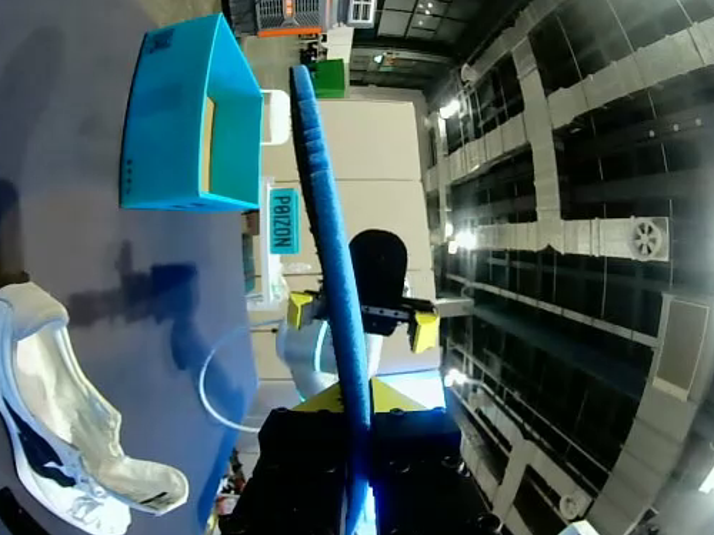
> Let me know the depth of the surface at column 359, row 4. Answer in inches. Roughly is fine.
Around 82 inches.
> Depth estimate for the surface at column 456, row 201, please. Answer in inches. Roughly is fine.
Around 278 inches.
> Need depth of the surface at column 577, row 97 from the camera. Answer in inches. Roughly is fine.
Around 122 inches.
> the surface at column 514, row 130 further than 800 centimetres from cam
Nope.
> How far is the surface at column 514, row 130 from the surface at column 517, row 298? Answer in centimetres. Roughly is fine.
Around 322 centimetres.
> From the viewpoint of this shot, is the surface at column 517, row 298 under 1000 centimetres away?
Yep.
